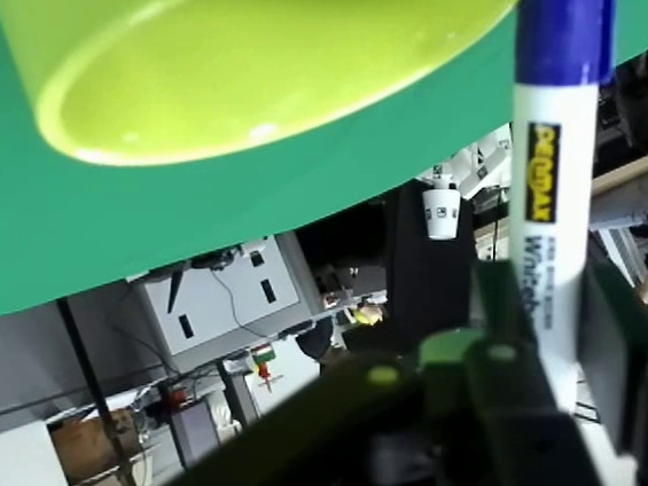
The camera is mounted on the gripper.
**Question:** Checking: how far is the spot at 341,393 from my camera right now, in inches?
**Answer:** Approximately 4.6 in.

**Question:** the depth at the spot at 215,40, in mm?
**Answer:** Approximately 168 mm.

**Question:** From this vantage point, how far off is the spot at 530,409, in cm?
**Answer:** Approximately 10.6 cm.

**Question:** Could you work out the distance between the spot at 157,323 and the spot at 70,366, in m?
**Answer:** Approximately 0.333 m.

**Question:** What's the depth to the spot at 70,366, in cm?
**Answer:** Approximately 276.3 cm.

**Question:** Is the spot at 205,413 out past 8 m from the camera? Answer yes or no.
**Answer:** No.

